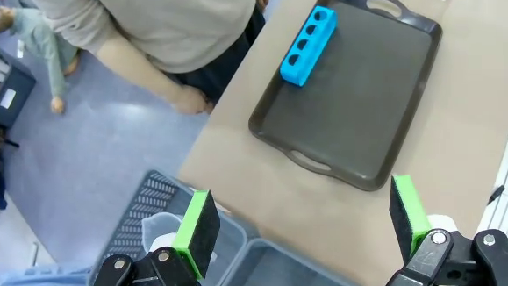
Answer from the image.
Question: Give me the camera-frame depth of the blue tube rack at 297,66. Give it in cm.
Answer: 61.4 cm

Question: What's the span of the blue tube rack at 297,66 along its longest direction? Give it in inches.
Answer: 7.0 in

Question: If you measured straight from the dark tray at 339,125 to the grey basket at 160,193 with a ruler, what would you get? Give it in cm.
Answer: 37.5 cm

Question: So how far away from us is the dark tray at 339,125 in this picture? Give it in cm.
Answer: 61.2 cm

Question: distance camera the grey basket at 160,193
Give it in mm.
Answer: 582 mm

